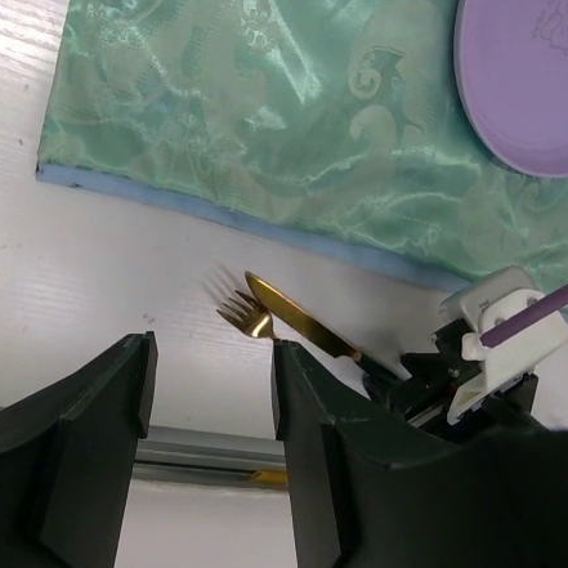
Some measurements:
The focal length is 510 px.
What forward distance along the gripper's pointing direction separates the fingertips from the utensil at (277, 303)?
139 mm
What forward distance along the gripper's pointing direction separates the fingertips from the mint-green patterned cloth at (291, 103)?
196 mm
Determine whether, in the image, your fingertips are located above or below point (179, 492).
above
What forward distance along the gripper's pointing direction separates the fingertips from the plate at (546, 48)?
256 mm
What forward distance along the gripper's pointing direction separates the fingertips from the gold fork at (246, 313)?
132 mm
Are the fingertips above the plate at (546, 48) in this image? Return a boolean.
false
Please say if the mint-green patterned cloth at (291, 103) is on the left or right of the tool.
right
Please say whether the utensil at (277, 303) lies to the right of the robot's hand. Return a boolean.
true
